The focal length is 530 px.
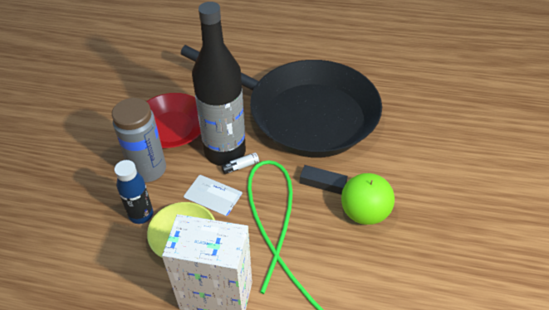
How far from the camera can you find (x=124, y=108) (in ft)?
2.678

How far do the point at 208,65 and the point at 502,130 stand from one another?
0.563 m

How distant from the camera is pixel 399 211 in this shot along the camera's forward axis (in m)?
0.873

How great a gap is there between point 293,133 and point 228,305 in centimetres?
37.4

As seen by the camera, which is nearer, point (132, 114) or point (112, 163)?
point (132, 114)

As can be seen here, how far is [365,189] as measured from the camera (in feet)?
2.656

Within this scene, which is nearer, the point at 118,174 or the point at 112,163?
the point at 118,174

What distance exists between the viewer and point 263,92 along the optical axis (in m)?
1.017

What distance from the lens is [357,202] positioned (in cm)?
80.8

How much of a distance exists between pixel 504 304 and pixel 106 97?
0.793 meters

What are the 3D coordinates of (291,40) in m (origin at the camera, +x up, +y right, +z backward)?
(0.251, 0.036, -1.162)

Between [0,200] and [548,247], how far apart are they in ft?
2.934

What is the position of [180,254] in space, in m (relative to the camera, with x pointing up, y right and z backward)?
(-0.121, -0.115, -0.640)

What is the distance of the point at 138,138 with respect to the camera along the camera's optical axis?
32.26 inches

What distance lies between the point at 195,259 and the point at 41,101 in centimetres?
59.7

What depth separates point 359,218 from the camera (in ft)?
2.687

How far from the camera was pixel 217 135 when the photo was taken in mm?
872

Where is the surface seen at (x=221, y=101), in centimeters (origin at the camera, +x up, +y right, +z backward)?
(8.3, -8.2, -81.3)

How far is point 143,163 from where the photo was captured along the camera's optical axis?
865mm

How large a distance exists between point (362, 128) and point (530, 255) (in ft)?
1.138
